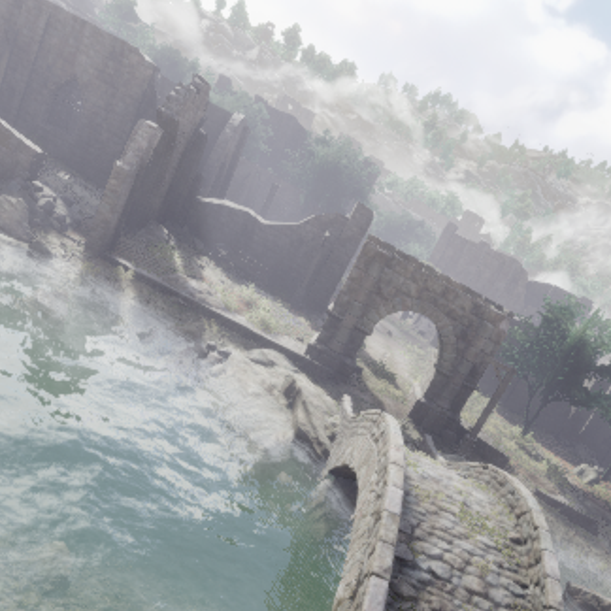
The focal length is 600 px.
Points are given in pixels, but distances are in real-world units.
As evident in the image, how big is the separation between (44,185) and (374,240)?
14.6m

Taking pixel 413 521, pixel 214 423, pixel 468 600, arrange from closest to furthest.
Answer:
pixel 468 600 < pixel 413 521 < pixel 214 423

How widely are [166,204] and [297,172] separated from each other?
38.0 meters

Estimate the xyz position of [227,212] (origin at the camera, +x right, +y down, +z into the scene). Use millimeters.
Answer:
(-4379, -5128, 38154)

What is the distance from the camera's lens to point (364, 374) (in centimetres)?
3001

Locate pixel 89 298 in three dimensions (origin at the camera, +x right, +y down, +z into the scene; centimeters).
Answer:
(-814, -1, 2472)

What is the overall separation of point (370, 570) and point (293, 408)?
13.0 metres

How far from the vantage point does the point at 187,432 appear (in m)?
19.9

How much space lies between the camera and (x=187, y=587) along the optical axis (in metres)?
12.9

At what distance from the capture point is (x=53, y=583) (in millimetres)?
11216

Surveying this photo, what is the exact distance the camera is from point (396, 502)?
11064mm

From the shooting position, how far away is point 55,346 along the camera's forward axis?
21.3 meters

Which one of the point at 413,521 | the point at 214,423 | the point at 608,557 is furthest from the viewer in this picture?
the point at 608,557

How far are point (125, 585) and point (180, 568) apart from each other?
1.66 metres

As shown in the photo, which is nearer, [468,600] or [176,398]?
[468,600]

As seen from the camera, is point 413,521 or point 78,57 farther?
point 78,57

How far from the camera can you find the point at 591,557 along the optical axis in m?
25.2

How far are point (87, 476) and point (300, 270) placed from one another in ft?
80.0

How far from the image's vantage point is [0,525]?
12.3m

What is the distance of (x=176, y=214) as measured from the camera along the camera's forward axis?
3742 centimetres

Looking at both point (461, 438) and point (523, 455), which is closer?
point (461, 438)

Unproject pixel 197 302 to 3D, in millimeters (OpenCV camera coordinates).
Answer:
(-4545, 98, 27291)

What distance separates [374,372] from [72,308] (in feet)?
47.6
